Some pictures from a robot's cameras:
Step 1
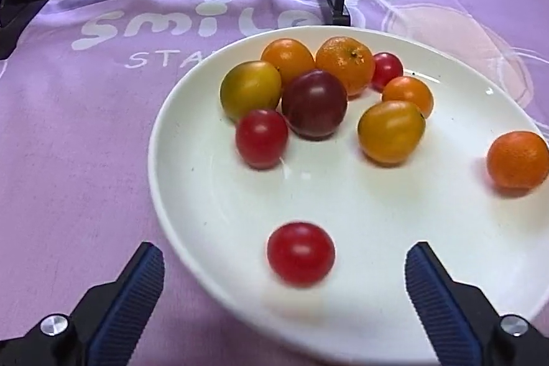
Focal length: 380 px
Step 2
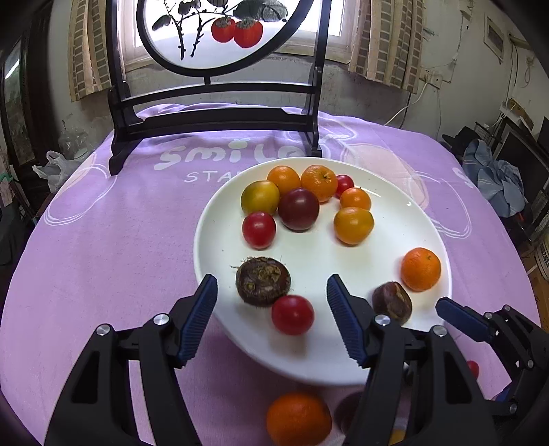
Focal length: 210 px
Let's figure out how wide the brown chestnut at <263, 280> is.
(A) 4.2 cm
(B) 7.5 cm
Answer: A
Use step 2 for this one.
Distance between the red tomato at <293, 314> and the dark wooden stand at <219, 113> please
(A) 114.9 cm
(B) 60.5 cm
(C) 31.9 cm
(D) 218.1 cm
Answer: C
